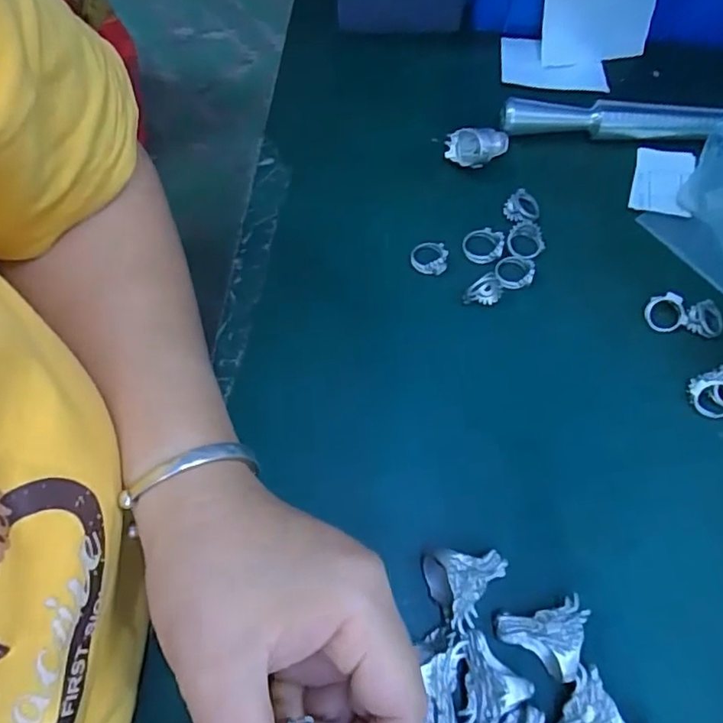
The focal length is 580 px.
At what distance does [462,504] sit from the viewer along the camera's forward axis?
28.6 cm

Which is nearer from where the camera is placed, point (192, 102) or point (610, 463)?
point (610, 463)

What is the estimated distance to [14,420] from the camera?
0.532ft

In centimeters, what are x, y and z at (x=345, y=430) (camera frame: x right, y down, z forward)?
(-0.8, 3.7, 30.7)

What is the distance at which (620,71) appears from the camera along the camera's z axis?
418 mm

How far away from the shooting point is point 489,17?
0.41m

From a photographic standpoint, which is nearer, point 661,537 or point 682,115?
point 661,537

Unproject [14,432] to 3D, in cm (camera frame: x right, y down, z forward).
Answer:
(-9.8, 2.0, 16.2)

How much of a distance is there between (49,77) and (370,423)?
0.674 feet

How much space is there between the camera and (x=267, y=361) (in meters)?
0.32

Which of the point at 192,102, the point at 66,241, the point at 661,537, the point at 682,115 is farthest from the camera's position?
the point at 192,102

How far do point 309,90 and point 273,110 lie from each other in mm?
32

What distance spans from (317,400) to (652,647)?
19.7cm

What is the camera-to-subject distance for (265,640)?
170mm

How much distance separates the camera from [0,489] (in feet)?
0.52

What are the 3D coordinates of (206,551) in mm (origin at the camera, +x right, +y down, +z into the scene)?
(-48, 59, 178)

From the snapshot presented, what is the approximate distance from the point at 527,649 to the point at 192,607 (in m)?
0.16

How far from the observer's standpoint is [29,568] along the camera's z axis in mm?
164

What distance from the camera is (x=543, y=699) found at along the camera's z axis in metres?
0.25

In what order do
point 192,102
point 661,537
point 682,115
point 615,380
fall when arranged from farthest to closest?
1. point 192,102
2. point 682,115
3. point 615,380
4. point 661,537

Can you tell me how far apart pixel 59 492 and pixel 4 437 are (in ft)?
0.08

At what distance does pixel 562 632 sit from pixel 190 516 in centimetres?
16.7

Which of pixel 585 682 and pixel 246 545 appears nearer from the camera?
pixel 246 545
